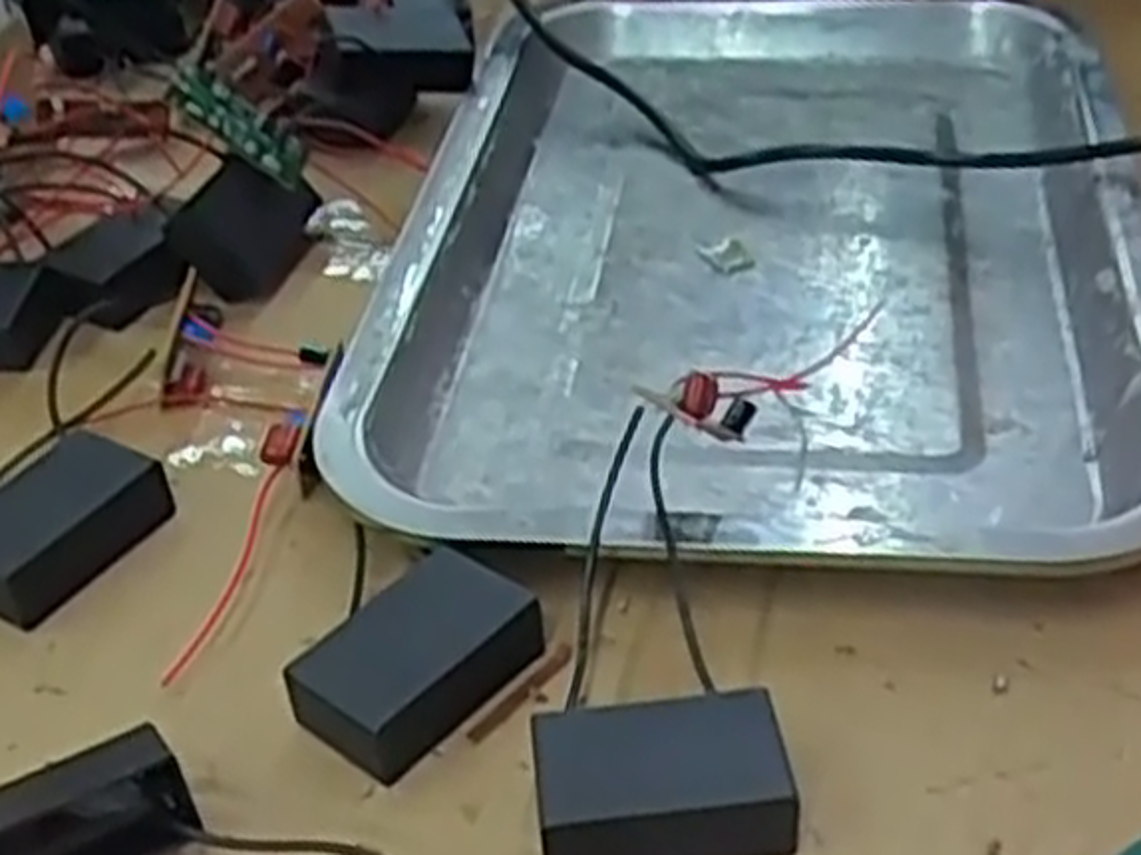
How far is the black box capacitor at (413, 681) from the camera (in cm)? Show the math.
Opposite edges: (320, 740), (507, 576)
Actual size ~ 5.2 cm
Size in pixels = sqrt((507 - 320)**2 + (740 - 576)**2) = 249 px
Focal length ~ 1490 px
Distance = focal length * actual size / size in pixels = 1490 * 5.2 / 249 = 31.1 cm
